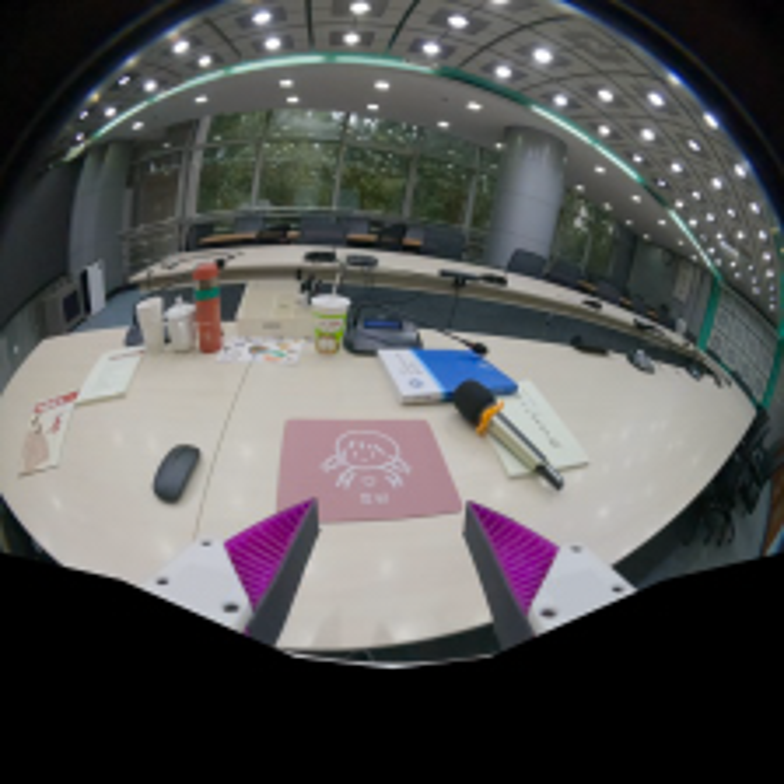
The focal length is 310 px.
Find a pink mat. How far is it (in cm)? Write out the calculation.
Position in the image: (369, 467)
Opposite edges: (281, 472), (446, 472)
Size in the image = 446 − 281 = 165 px
True size ≈ 25.2 cm
Depth = focal length × true size ÷ size in the image = 310 × 25.2 ÷ 165 = 47.3 cm
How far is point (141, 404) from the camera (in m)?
0.469
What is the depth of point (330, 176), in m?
4.243
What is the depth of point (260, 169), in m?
3.789
